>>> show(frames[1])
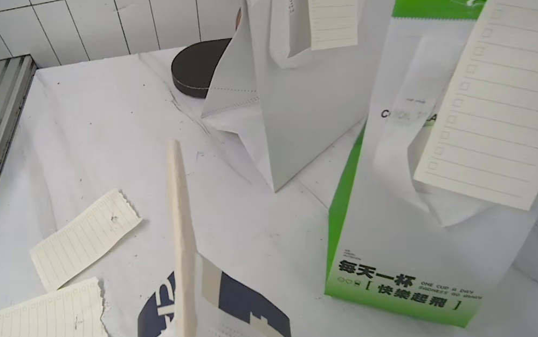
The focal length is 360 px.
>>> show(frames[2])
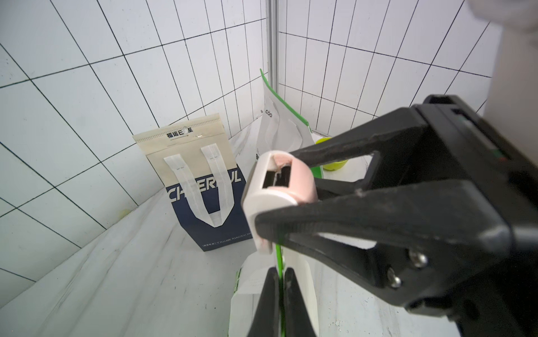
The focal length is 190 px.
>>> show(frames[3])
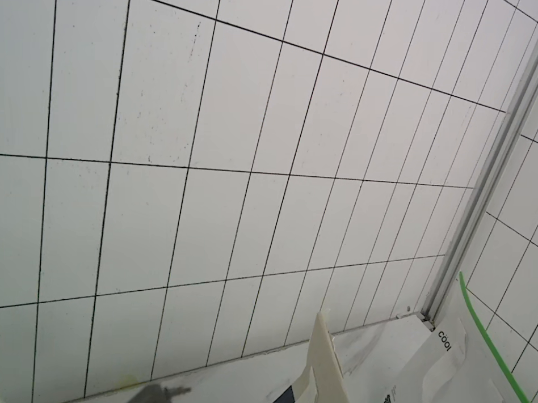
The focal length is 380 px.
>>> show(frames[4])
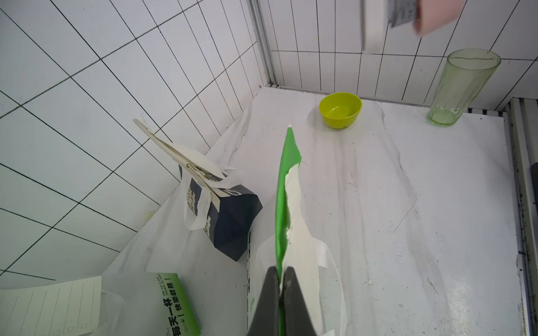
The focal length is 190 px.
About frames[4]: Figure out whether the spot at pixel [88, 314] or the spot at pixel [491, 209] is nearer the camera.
Pretty sure it's the spot at pixel [88, 314].

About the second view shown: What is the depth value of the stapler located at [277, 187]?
Looks like 8.7 cm.

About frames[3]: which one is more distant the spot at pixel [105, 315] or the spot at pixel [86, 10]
The more distant is the spot at pixel [105, 315].

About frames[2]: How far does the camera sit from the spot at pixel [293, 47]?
About 65.1 cm.

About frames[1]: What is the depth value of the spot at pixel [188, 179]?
It's roughly 46.1 cm from the lens.

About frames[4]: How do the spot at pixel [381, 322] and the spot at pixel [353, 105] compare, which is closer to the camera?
the spot at pixel [381, 322]

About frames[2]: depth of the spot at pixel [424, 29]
Estimated at 45.3 cm.

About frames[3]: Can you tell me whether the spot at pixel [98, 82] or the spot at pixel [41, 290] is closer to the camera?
The spot at pixel [98, 82] is in front.

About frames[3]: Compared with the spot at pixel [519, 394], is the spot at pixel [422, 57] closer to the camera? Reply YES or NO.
NO

